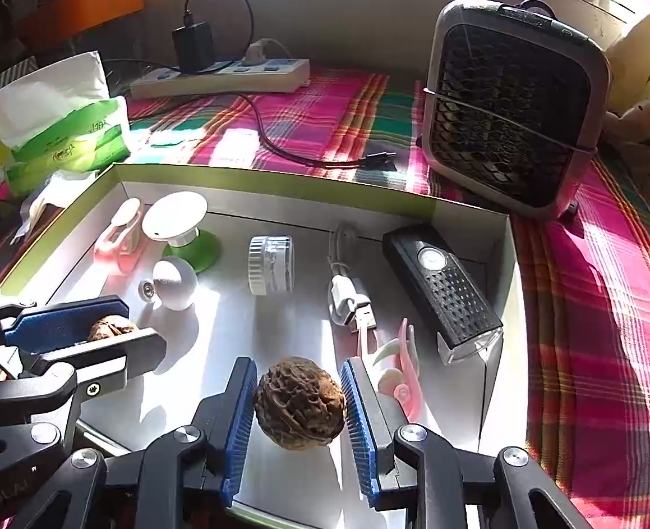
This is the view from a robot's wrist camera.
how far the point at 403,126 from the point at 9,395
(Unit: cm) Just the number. 33.6
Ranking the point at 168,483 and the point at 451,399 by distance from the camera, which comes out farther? point at 451,399
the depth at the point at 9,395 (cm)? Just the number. 5.9
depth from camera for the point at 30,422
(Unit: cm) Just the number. 6.0
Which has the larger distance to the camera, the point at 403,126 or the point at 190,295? point at 403,126
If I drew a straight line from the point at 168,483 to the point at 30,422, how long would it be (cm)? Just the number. 4.7
